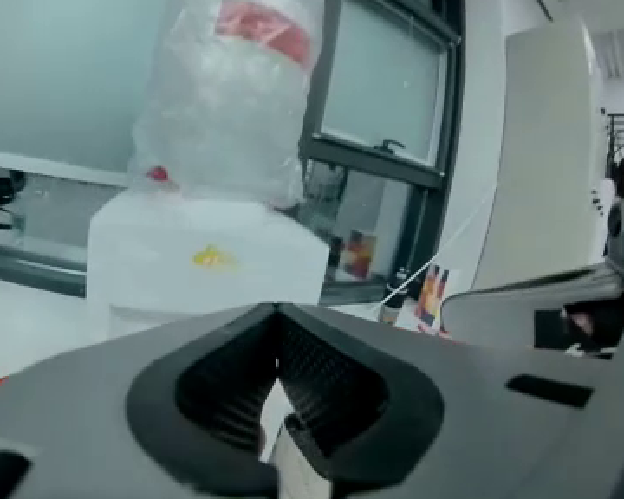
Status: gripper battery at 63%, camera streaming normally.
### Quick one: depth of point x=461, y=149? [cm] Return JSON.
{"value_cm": 124}

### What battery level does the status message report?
The gripper battery is at 63%.

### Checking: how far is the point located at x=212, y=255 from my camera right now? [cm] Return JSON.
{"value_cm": 28}

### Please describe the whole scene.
A grey and black gripper fills the bottom of the view, in a bright room with dark-framed windows. Beyond it stands a white object with a yellow mark, with something wrapped in clear plastic above it. A tall pale panel and some colourful printed items are on the right.

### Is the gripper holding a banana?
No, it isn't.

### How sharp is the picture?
The picture is rather soft and blurry, with little fine detail.

